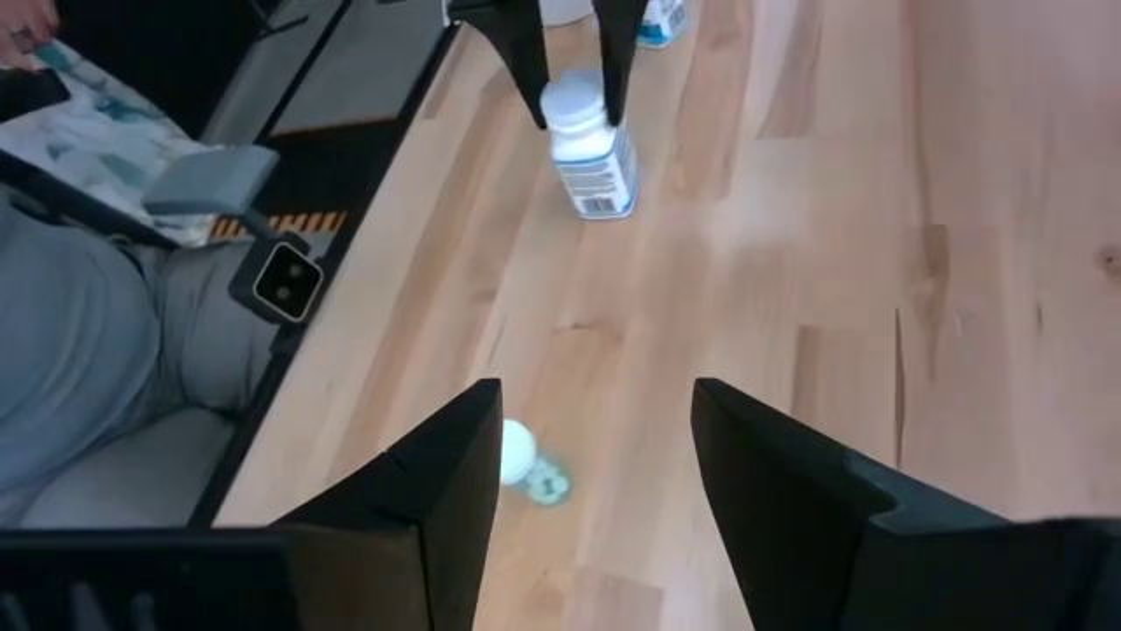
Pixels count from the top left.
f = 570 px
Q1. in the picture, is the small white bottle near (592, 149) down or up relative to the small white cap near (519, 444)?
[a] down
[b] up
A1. b

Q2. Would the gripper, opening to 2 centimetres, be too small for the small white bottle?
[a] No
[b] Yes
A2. b

